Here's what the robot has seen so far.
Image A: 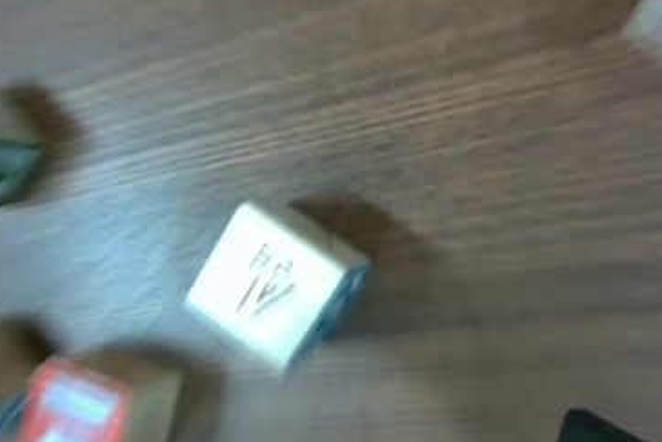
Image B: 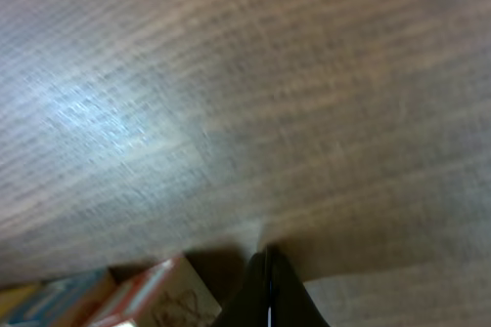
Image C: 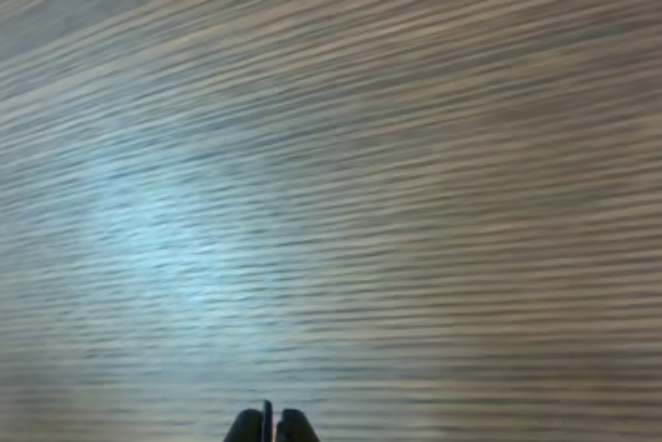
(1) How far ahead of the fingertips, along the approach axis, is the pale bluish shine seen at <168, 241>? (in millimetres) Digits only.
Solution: 66
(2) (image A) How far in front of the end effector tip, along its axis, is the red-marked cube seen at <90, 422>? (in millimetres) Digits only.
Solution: 47
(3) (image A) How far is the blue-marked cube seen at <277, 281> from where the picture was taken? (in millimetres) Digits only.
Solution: 137
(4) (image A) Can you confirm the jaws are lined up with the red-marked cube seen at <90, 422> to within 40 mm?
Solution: no
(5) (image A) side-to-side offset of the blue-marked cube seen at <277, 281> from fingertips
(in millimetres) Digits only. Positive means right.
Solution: +1
